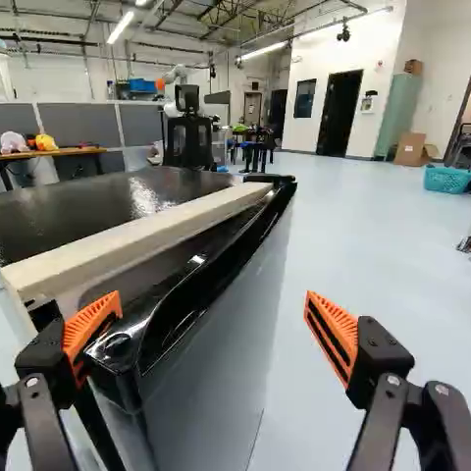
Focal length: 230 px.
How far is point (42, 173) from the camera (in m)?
2.689
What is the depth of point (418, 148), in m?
5.079
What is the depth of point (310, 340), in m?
1.085
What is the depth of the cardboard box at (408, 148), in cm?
519.9
